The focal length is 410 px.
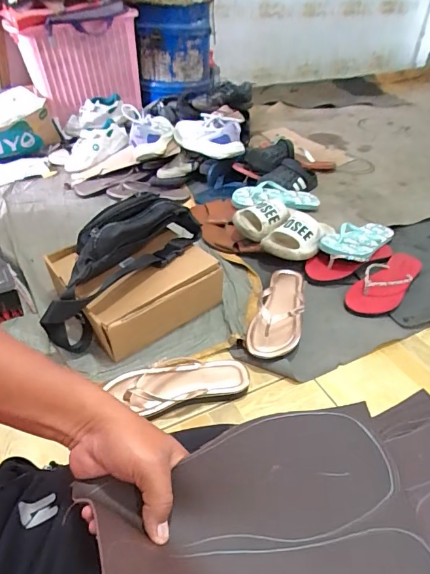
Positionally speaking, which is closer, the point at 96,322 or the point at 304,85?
the point at 96,322

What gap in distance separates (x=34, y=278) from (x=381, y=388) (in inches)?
30.50

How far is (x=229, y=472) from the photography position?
0.331 meters

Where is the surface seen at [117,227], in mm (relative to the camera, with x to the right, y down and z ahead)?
(-185, -113, 767)

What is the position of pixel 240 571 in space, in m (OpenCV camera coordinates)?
(0.018, 0.205, 0.293)

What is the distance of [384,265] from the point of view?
915 millimetres

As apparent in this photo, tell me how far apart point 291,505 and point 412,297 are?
67.6cm

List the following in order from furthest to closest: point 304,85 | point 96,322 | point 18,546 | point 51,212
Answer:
point 304,85, point 51,212, point 96,322, point 18,546

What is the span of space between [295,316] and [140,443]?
1.644 ft

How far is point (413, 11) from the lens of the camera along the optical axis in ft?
7.111

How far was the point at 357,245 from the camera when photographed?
3.083 feet

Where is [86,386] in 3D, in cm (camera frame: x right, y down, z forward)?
(-11.1, 8.6, 35.0)

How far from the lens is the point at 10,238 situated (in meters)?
1.032

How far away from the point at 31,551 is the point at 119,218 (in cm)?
57.9

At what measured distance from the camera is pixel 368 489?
1.066ft

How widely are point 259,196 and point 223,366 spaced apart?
0.547 metres

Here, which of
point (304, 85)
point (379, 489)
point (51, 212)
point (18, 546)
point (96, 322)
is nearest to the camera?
point (379, 489)

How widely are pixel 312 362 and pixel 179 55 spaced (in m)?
1.336

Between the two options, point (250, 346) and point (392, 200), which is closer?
point (250, 346)

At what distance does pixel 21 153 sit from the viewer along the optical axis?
141.5 cm

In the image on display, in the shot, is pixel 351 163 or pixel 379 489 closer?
pixel 379 489

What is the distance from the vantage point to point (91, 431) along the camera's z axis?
0.332m

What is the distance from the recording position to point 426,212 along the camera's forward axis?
3.795 feet
